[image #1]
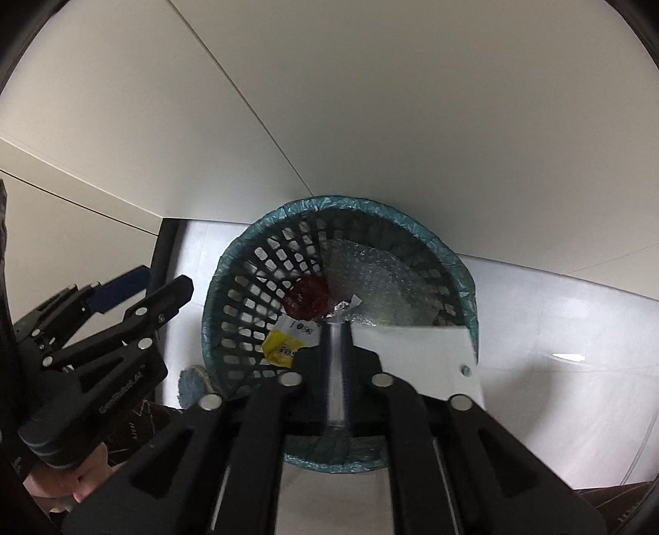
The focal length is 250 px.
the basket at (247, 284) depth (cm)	29
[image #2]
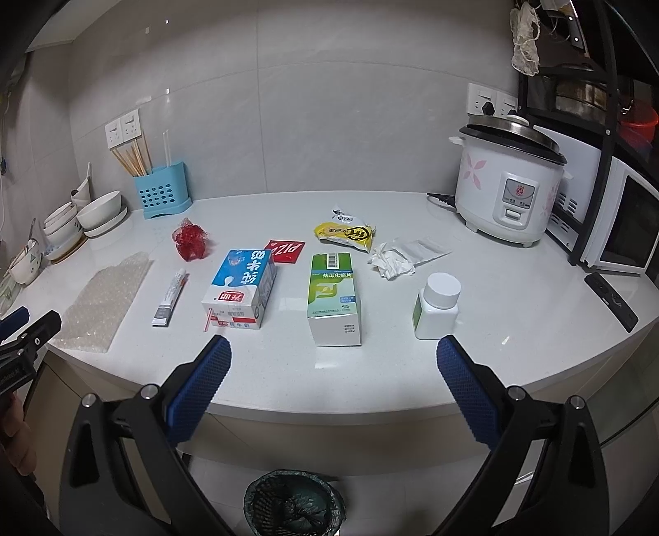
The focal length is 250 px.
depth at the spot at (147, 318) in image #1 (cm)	10
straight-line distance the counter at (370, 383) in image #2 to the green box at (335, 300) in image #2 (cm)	9
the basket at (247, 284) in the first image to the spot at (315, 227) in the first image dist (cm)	10
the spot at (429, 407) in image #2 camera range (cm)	20
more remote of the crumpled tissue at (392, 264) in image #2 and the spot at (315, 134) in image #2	spot at (315, 134) in image #2
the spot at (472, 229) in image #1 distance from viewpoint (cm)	24
